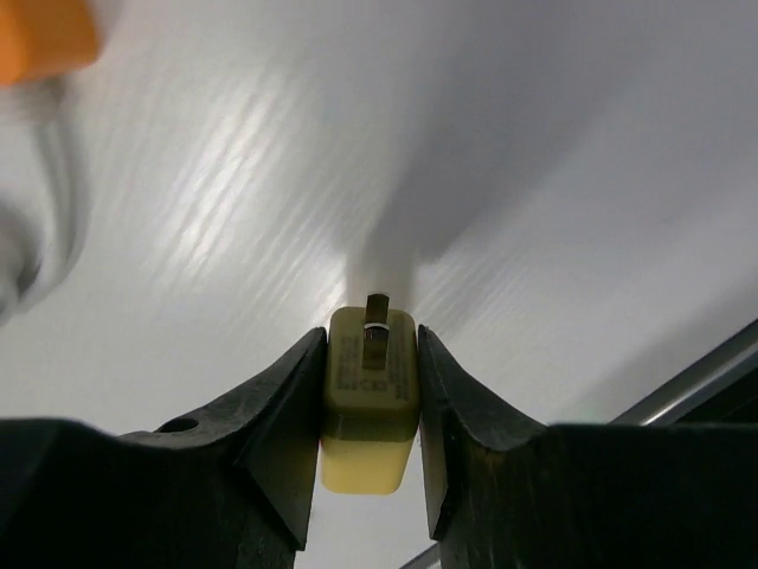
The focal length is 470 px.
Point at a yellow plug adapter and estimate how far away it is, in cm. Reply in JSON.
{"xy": [372, 400], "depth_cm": 12.0}
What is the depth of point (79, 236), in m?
0.166
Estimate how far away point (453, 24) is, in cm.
12.6
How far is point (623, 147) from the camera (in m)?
0.143
